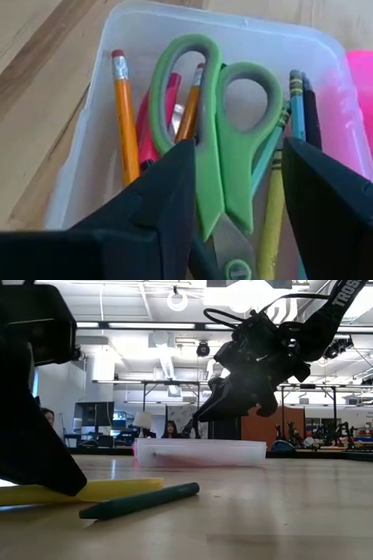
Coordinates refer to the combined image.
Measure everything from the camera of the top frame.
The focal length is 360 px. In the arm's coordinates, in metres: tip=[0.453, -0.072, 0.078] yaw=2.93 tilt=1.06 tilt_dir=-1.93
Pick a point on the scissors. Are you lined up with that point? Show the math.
Scissors: pixel (218, 128)
Going straight down, the gripper lands at: (183, 235)
Offset right in the picture ≈ 0.005 m
Offset up in the picture ≈ 0.031 m
Picture right, in the arm's axes = (cos(yaw), sin(yaw)) = (cos(2.93), sin(2.93)) = (-0.978, 0.210)
Picture up, in the arm's axes = (-sin(yaw), cos(yaw)) = (-0.210, -0.978)
Move = offset right × picture right + offset up × picture up = 0.005 × (-0.978, 0.210) + 0.031 × (-0.210, -0.978) = (-0.011, -0.029) m
Goal = tip + move = (0.453, -0.072) + (-0.011, -0.029) = (0.442, -0.101) m
Distance to move = √((-0.011)² + (-0.029)²) = 0.031 m
Lined up (within 0.02 m)? 0.031 ≥ 0.02, so no
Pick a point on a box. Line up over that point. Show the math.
Box: pixel (90, 157)
Going straight down, the gripper lands at: (183, 235)
Offset right in the picture ≈ -0.048 m
Offset up in the picture ≈ 0.033 m
Picture right, in the arm's axes = (cos(yaw), sin(yaw)) = (cos(2.93), sin(2.93)) = (-0.978, 0.210)
Picture up, in the arm's axes = (-sin(yaw), cos(yaw)) = (-0.210, -0.978)
Move = offset right × picture right + offset up × picture up = -0.048 × (-0.978, 0.210) + 0.033 × (-0.210, -0.978) = (0.040, -0.042) m
Goal = tip + move = (0.453, -0.072) + (0.040, -0.042) = (0.493, -0.114) m
Distance to move = √(0.040² + (-0.042)²) = 0.058 m
Lined up before moving (within 0.02 m)? 0.058 ≥ 0.02, so no
